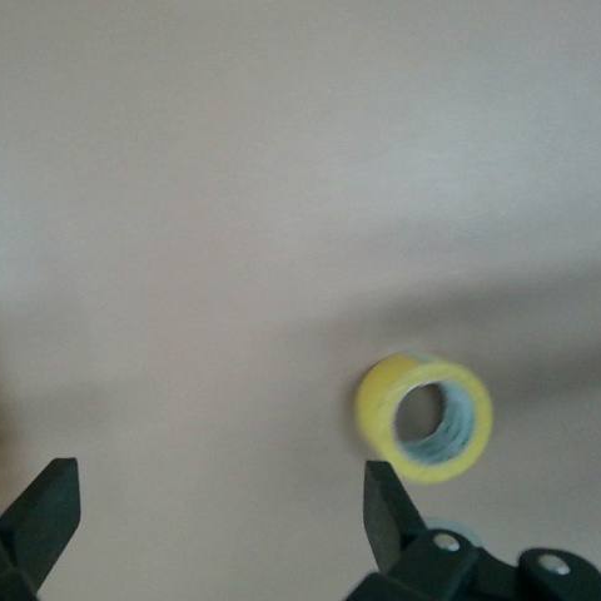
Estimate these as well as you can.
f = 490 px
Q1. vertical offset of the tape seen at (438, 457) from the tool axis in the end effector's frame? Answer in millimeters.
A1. Down by 99 millimeters

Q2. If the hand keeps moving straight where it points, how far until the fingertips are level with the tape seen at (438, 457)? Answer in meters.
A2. 0.265 meters

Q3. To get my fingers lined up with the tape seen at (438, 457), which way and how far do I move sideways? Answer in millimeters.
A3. Right by 179 millimeters

